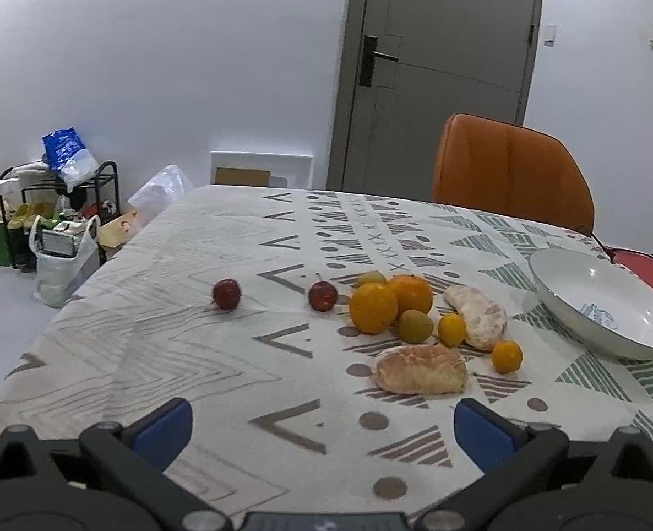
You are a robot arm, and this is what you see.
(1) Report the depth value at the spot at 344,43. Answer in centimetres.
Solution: 158 centimetres
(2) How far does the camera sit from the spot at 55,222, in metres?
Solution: 1.48 metres
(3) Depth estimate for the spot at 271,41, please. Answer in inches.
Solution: 61 inches
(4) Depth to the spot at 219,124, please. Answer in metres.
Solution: 1.71 metres
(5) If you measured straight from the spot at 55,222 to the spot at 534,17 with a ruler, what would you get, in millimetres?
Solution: 2348 millimetres
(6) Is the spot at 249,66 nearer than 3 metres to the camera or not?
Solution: yep
